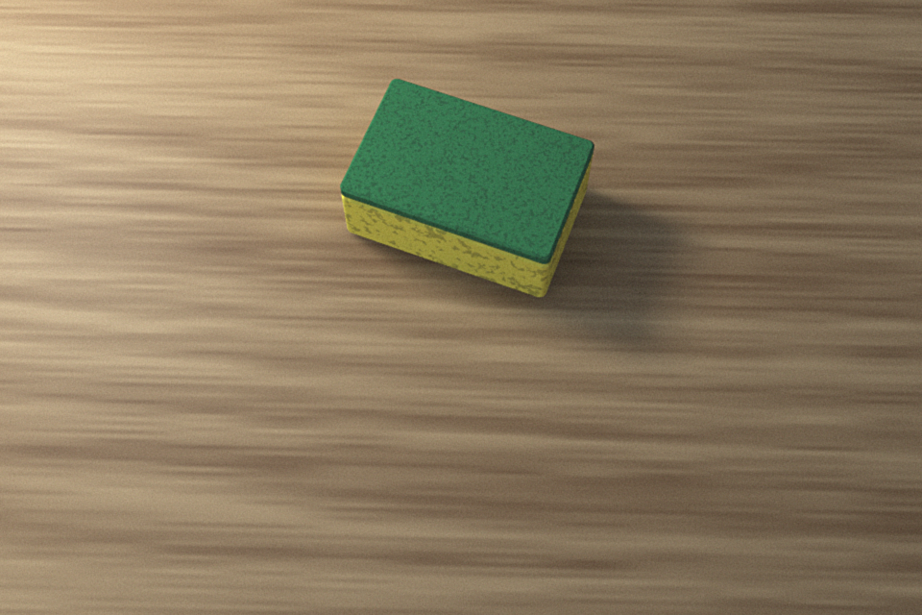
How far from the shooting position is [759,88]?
0.545m

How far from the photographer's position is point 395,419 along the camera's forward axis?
18.91 inches

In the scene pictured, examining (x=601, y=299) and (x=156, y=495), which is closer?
(x=156, y=495)

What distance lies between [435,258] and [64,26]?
20.8 cm

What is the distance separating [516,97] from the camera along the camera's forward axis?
1.781ft

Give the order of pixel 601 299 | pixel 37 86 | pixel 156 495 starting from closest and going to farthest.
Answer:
pixel 156 495 → pixel 601 299 → pixel 37 86

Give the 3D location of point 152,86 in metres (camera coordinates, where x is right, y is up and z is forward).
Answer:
(-0.137, 0.098, 0.545)

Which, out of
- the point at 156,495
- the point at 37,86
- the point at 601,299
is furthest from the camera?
the point at 37,86

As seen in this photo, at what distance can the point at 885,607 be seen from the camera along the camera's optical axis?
1.477 feet

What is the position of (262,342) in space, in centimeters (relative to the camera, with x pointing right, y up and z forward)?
(-8.0, -1.4, 49.4)

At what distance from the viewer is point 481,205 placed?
1.569 feet

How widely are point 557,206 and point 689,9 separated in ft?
0.477

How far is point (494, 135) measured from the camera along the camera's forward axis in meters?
0.491

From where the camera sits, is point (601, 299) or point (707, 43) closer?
point (601, 299)

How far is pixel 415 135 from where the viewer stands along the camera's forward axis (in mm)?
491

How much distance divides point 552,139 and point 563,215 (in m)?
0.035

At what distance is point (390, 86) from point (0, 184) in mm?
173

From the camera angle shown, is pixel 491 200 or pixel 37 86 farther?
pixel 37 86

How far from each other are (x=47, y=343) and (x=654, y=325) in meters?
0.244

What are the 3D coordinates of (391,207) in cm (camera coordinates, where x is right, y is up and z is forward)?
(-2.7, 3.9, 47.9)

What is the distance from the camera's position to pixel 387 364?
0.490 metres

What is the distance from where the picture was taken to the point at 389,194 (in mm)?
480

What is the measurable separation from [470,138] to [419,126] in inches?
0.84
